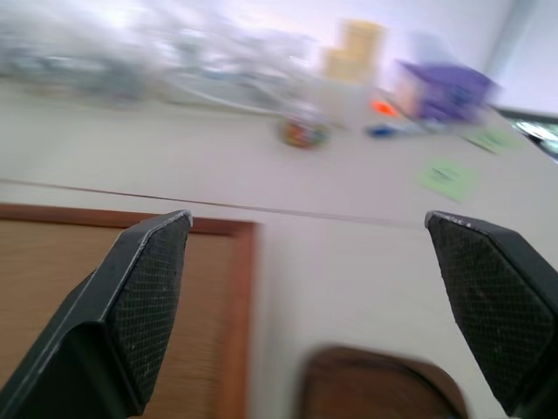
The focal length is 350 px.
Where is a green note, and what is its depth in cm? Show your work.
Pixel: (442, 176)
Edge pixels: (425, 167), (470, 188)
Size in the image = sqrt((470 - 425)**2 + (188 - 167)**2) = 50 px
Real size ~ 5.5 cm
Depth = focal length * real size / size in the image = 350 * 5.5 / 50 = 38.5 cm
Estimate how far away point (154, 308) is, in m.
0.073
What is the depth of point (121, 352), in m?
0.060
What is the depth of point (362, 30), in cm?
46.7
